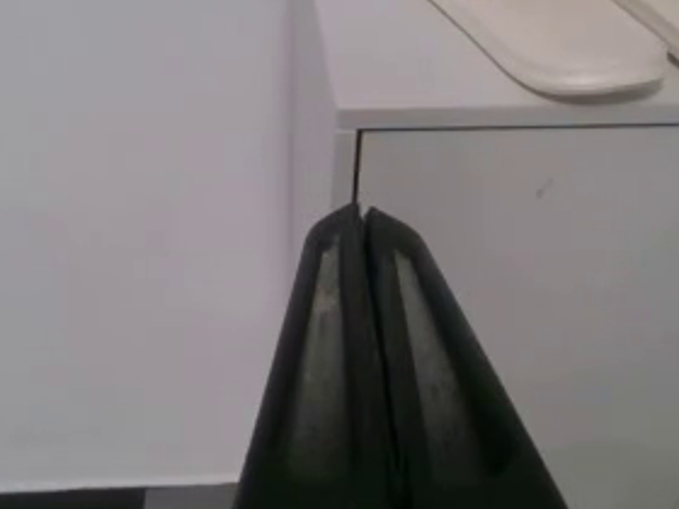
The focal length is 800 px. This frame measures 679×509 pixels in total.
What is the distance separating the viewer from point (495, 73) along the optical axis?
297 millimetres

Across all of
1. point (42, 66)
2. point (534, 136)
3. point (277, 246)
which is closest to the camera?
point (534, 136)

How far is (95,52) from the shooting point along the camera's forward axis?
0.502 meters

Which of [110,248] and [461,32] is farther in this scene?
[110,248]

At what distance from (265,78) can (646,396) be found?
0.993 ft

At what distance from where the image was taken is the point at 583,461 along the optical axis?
440 millimetres

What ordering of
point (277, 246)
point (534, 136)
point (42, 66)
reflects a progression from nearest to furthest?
point (534, 136) → point (42, 66) → point (277, 246)

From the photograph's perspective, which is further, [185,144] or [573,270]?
[185,144]

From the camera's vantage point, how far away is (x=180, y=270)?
0.622 m

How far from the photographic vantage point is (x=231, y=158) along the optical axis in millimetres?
561

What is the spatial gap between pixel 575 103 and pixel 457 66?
0.148 ft

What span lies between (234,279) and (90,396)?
0.636 ft

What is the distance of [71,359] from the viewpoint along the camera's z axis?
2.210 feet

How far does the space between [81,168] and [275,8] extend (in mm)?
179

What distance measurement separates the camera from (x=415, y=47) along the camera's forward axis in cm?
30.8

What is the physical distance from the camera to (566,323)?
14.16 inches

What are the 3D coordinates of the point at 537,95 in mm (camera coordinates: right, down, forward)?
(70, -57, 286)

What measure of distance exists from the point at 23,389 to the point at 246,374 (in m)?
0.201

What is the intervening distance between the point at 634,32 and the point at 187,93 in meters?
0.311

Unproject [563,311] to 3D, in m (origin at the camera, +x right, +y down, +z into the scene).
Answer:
(0.099, 0.025, 0.354)

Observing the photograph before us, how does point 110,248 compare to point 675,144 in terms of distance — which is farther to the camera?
point 110,248

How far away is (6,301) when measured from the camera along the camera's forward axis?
2.042 ft

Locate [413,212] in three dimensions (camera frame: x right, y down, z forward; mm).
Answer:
(28, -16, 303)
